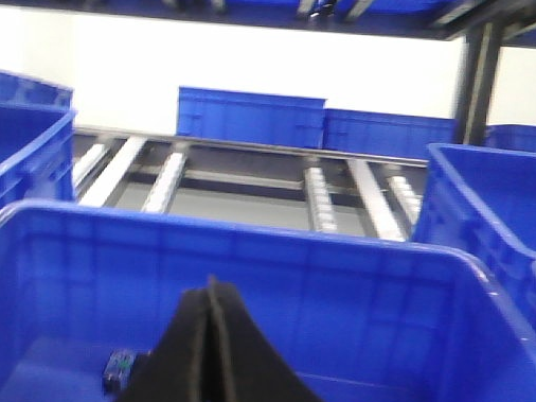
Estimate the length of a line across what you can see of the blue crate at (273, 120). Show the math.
Real span ~ 41.8 cm
Opposite edges: (179, 111), (323, 124)
Span in the image = sqrt((323 - 179)**2 + (124 - 111)**2) = 145 px
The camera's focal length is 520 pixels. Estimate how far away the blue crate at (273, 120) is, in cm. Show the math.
Distance = focal length * real span / span in the image = 520 * 41.8 / 145 = 149.9 cm
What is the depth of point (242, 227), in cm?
48.3
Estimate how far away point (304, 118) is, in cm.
150.0
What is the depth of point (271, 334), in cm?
51.8
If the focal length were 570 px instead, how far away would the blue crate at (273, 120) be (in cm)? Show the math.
Distance = focal length * real span / span in the image = 570 * 41.8 / 145 = 164.3 cm
